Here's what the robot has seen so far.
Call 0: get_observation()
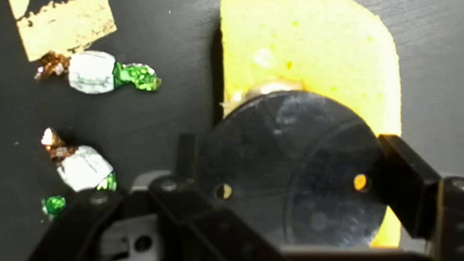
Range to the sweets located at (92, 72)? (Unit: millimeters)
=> ~202 mm
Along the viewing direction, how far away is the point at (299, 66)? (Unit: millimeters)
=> ~184 mm
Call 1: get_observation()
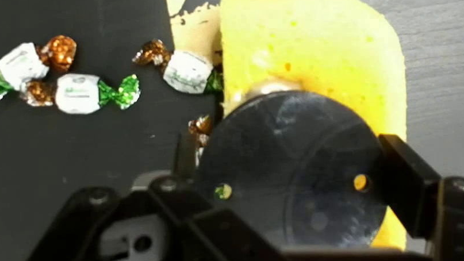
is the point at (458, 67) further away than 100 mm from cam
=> Yes
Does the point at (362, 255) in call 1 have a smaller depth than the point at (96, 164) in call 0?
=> Yes
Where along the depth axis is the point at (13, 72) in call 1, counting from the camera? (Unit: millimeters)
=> ~212 mm
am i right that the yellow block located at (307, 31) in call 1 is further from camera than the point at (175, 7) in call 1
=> No
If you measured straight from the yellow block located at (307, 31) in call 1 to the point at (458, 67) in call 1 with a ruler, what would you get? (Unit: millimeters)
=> ~94 mm
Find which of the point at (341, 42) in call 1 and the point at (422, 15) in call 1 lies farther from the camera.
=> The point at (422, 15) in call 1
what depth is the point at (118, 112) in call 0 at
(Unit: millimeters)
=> ~223 mm
